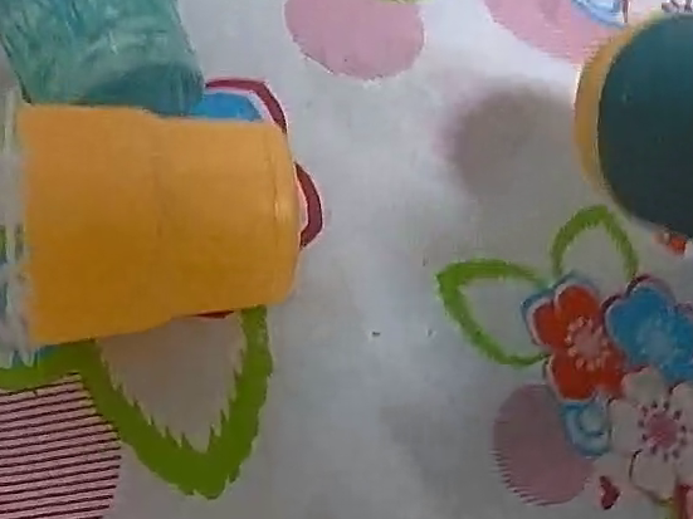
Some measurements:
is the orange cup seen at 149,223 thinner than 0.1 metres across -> yes
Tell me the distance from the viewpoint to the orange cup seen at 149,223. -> 18.6 centimetres
